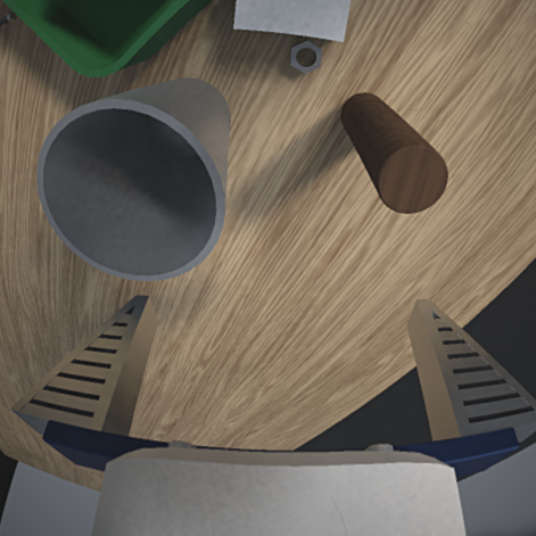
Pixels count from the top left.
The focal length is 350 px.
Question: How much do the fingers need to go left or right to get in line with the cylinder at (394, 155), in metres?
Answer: right by 0.038

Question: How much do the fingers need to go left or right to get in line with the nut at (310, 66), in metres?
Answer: right by 0.013

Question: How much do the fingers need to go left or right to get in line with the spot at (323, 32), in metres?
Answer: right by 0.017

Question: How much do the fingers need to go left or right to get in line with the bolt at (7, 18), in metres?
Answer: left by 0.169

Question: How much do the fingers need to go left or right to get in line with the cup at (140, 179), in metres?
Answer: left by 0.076

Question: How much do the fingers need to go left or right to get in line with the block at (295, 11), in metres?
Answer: right by 0.004

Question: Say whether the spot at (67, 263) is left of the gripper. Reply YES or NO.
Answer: YES

